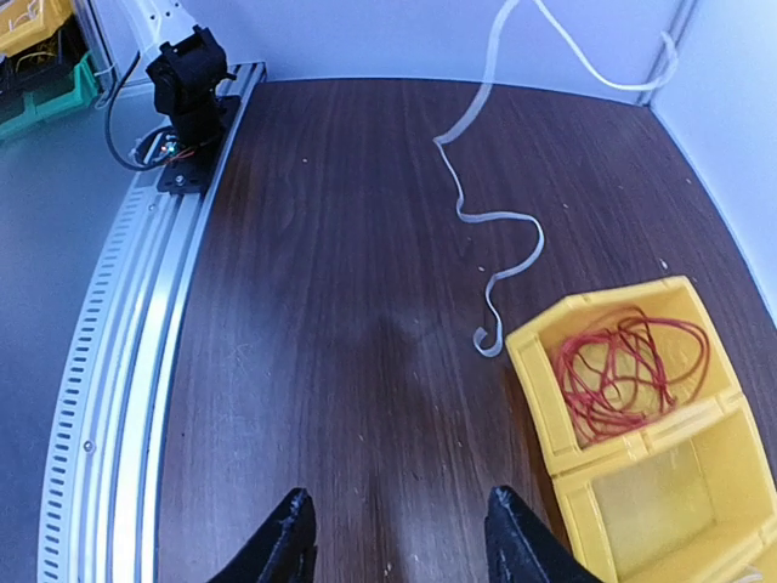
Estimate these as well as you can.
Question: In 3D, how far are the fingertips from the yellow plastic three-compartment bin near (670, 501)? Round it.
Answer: 34 cm

